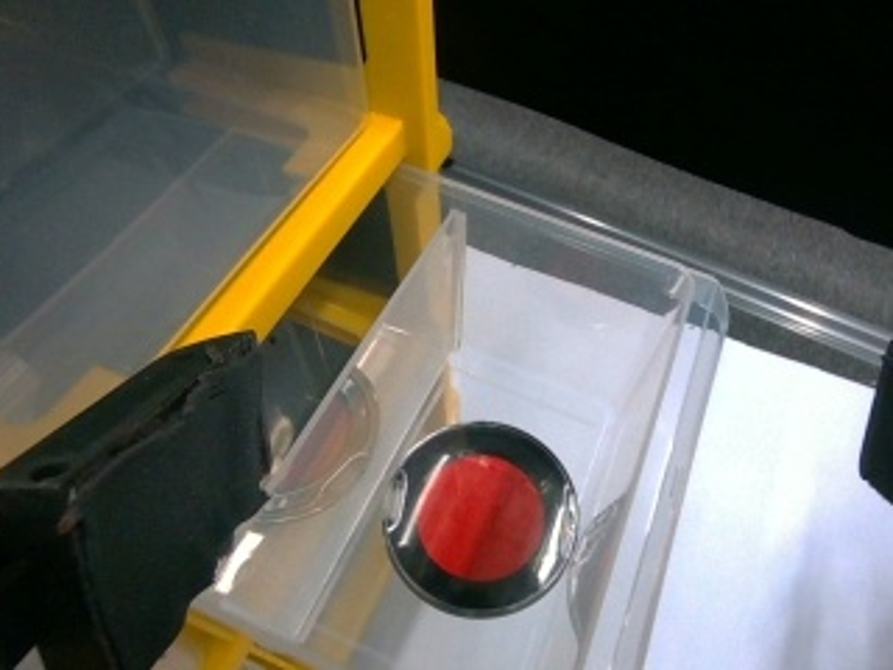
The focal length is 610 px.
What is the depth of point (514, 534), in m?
0.186
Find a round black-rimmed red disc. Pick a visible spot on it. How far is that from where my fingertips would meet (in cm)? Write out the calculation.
Where the fingertips would meet: at (559, 375), depth ≈ 11.4 cm
Round black-rimmed red disc: at (481, 520), depth ≈ 18.8 cm
Ahead = object depth − fingertip depth = 18.8 − 11.4 = 7.4 cm
Right of the fingertips ≈ -1.8 cm
Down from the fingertips ≈ 5.0 cm
Distance = √(ahead² + right² + down²) = √(7.4² + (-1.8)² + 5.0²) = 9.1 cm
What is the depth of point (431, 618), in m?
0.288
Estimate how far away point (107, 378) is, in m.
0.101
